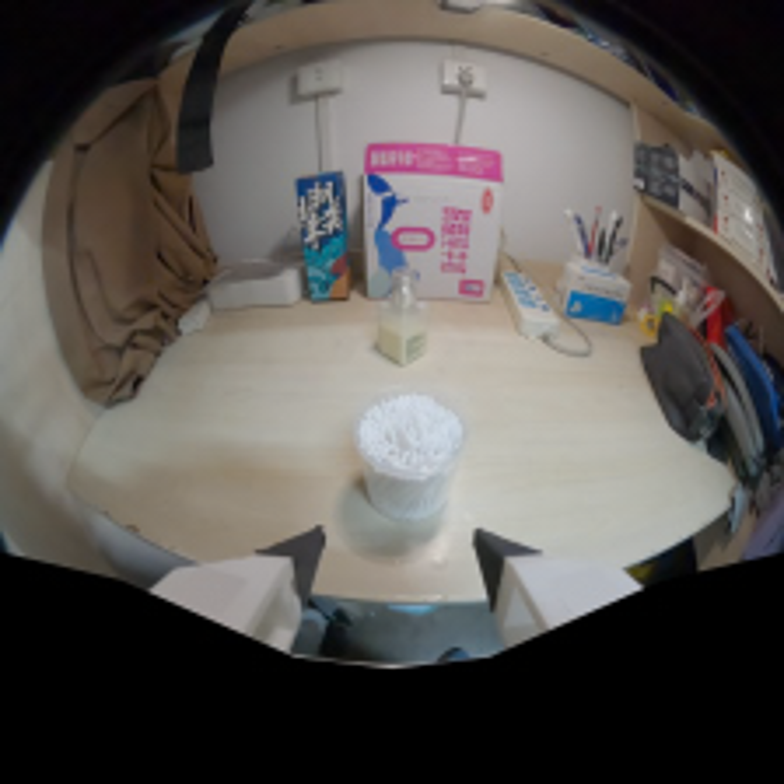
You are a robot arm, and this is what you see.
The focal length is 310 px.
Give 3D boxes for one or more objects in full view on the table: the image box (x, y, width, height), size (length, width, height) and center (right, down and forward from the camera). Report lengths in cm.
1. cotton swab container: [354, 392, 112, 130], [7.2, 7.0, 7.6], [1.3, 5.6, 23.0] cm

